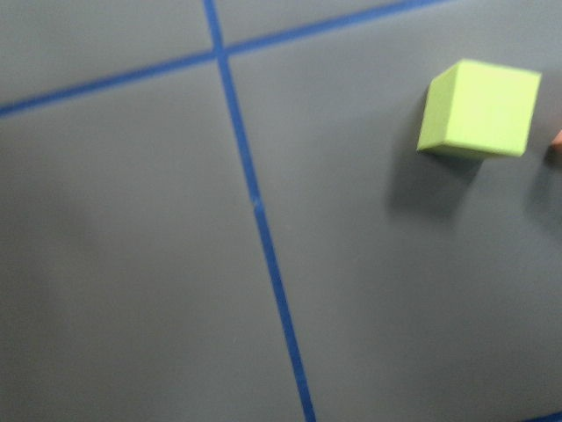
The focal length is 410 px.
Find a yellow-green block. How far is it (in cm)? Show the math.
Location: (480, 103)
Endpoints: (427, 101), (530, 121)
Size in pixels = √((530 − 427)² + (121 − 101)²) = 105 px
Real size ≈ 8.1 cm
Depth = focal length × real size ÷ size in pixels = 410 × 8.1 ÷ 105 = 31.6 cm
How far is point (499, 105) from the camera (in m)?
0.303
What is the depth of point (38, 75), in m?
0.359
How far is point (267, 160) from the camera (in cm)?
36.5
